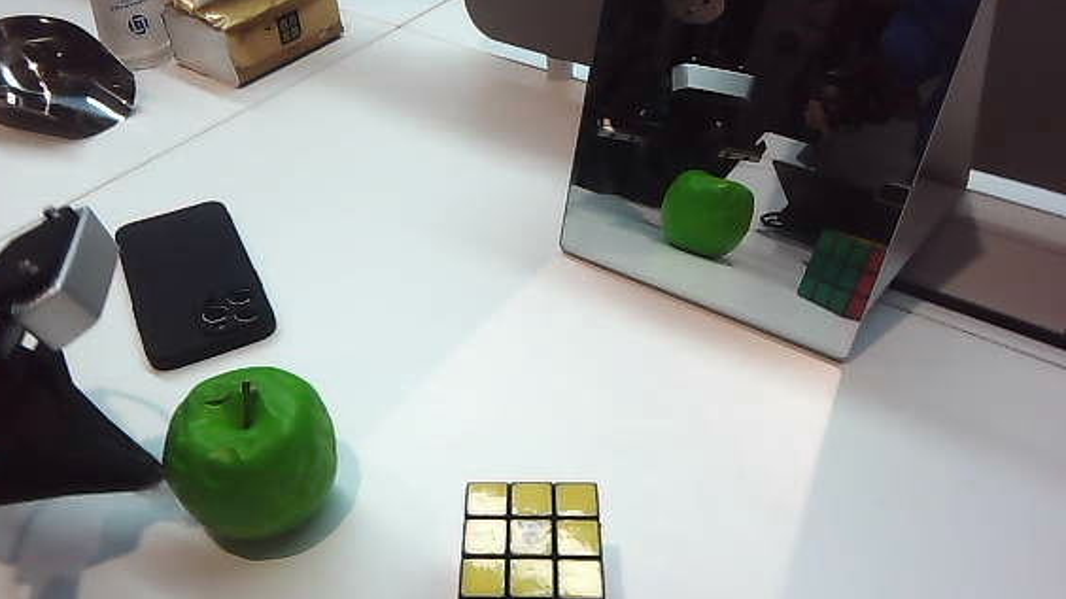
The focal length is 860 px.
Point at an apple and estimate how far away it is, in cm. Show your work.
Position in the image: (248, 448)
Edges: (165, 453), (335, 453)
Size in the image = 335 - 165 = 170 px
Physical size ≈ 7.7 cm
Distance = focal length × physical size / size in the image = 860 × 7.7 / 170 = 39.0 cm
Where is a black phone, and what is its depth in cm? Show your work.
Position in the image: (199, 295)
Edges: (132, 302), (251, 263)
Size in the image = √((251 - 132)² + (302 - 263)²) = 125 px
Physical size ≈ 8.0 cm
Distance = focal length × physical size / size in the image = 860 × 8.0 / 125 = 55.0 cm
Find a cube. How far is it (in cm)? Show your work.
Position in the image: (530, 590)
Edges: (460, 577), (603, 577)
Size in the image = 603 - 460 = 143 px
Physical size ≈ 5.6 cm
Distance = focal length × physical size / size in the image = 860 × 5.6 / 143 = 33.7 cm
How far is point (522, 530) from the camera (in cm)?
35.5
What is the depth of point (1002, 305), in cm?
52.2
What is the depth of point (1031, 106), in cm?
55.2
